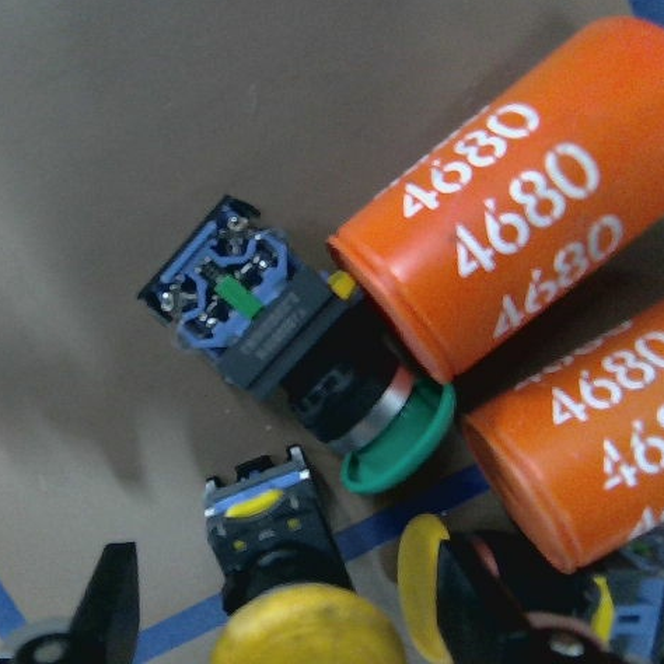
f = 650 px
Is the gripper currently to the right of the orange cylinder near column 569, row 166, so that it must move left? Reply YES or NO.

NO.

